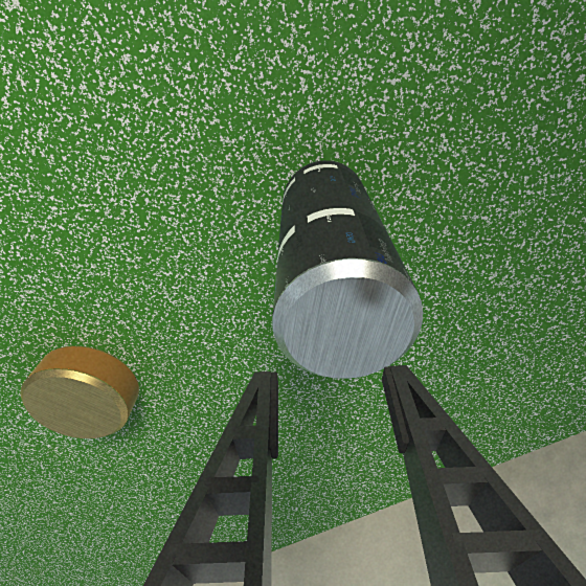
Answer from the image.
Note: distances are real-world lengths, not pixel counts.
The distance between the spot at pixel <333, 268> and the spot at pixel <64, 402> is 28.4 cm.
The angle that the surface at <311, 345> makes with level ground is 0 degrees.
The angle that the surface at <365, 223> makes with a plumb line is 0 degrees.
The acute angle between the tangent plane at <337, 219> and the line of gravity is 0 degrees.
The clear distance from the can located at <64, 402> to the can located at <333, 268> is 19.1 cm.
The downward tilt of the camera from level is 57 degrees.
